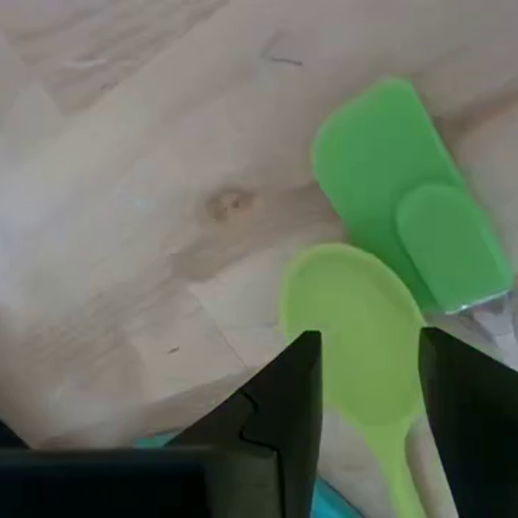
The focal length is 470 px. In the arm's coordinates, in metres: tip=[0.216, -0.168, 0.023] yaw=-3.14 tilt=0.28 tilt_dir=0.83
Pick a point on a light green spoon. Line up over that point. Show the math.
Light green spoon: pixel (346, 297)
Going straight down, the gripper lands at: (378, 280)
Gap right in the image: about -0.010 m
Gap up in the image: about -0.008 m
Image right, in the arm's axes = (cos(yaw), sin(yaw)) = (cos(-3.14), sin(-3.14)) = (-1.000, -0.002)
Image up, in the arm's axes = (-sin(yaw), cos(yaw)) = (0.002, -1.000)
Move = gap right * image right + gap up * image up = -0.010 * (-1.000, -0.002) + (-0.008) * (0.002, -1.000) = (0.010, 0.008) m
Target = tip + move = (0.216, -0.168) + (0.010, 0.008) = (0.226, -0.160) m
Distance to move = sqrt(0.010^2 + 0.008^2) = 0.013 m
Lined up before moving (within 0.02 m)? 0.013 < 0.02, so yes
